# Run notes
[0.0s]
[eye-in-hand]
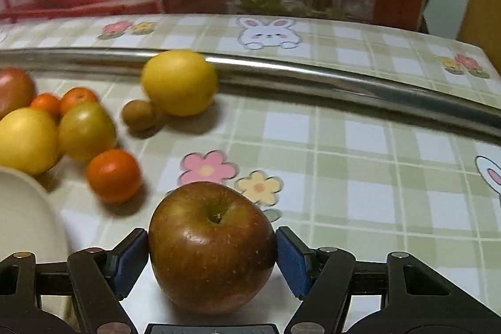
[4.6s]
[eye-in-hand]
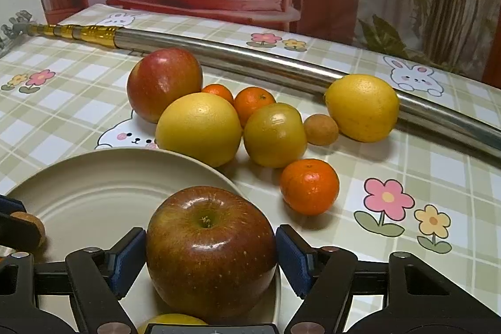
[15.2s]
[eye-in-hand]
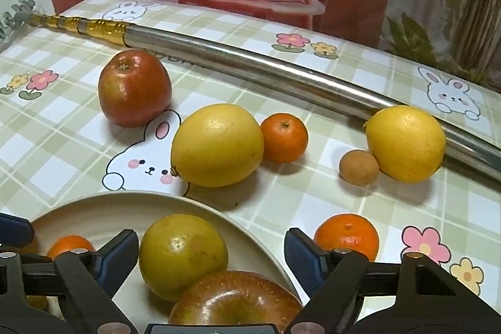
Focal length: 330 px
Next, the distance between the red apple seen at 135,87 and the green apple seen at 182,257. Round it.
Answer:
~6 inches
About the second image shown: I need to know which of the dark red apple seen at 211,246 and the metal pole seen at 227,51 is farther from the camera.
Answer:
the metal pole
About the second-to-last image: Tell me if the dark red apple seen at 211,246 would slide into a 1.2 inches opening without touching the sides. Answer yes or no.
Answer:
no
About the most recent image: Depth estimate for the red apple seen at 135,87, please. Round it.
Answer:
~10 inches
